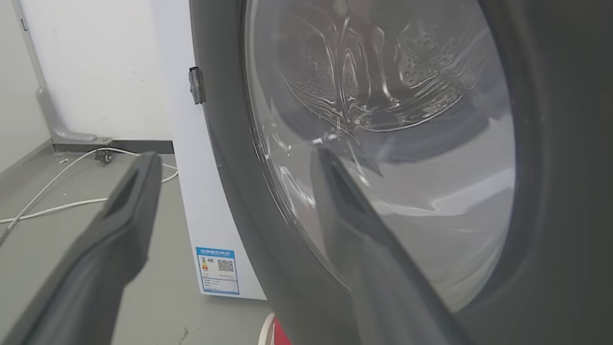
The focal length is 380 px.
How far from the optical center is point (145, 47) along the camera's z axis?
3.411 feet

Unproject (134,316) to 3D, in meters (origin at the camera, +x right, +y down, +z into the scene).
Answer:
(-0.330, 0.277, 0.707)

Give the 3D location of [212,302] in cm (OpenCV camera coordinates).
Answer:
(-18.3, 25.1, 73.5)

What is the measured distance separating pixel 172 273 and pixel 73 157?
735 millimetres

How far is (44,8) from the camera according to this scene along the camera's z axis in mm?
994

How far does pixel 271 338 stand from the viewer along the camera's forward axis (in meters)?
0.505

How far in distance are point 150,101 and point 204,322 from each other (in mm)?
744

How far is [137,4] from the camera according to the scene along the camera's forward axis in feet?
3.191

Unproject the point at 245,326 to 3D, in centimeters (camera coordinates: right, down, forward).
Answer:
(-11.1, 27.5, 69.2)

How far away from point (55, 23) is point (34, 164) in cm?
46.8

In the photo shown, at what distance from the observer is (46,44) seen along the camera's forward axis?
1056 mm

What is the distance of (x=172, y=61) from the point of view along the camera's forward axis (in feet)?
1.532

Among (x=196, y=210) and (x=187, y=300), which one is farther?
(x=187, y=300)

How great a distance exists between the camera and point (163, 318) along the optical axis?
0.705 meters

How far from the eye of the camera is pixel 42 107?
1.139 m

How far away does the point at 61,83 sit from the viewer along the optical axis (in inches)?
44.37

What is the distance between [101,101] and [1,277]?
2.003 ft

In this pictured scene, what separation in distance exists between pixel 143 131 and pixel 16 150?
0.390m

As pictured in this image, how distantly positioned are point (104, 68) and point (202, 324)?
85.1 centimetres
